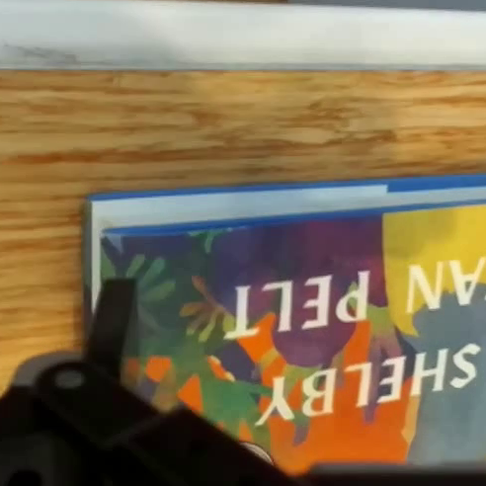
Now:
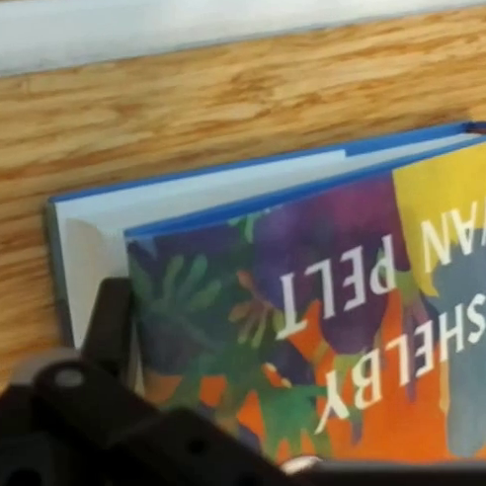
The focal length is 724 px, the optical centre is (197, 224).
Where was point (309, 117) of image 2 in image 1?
[380, 152]
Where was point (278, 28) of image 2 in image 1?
[368, 62]
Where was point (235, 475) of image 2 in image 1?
on the gripper
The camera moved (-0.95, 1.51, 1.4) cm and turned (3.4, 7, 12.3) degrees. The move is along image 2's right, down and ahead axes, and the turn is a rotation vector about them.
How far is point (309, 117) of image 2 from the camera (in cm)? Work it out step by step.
Match in image 1: (380, 152)
Lens distortion: small
With the camera's turn undone = (380, 152) rotated by (-3.4, -7, -12.3) degrees = (274, 169)
Parallax in y = 169 − 117 = 52 px
Pixels from centre = 169 − 224 = -55 px
Depth = (focal length × move down − pixels from centre × move ahead) / parallax = (724 × 1.51 − (-55) × 1.4) / 52 = (1093.24 − (-77)) / 52 = 1170.24 / 52 = 22.5 cm
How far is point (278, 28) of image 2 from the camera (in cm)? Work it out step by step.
Match in image 1: (368, 62)
Lens distortion: small
With the camera's turn undone = (368, 62) rotated by (-3.4, -7, -12.3) degrees = (243, 87)
Parallax in y = 87 − 28 = 59 px
Pixels from centre = 87 − 224 = -137 px
Depth = (focal length × move down − pixels from centre × move ahead) / parallax = (724 × 1.51 − (-137) × 1.4) / 59 = (1093.24 − (-191.8)) / 59 = 1285.04 / 59 = 21.8 cm
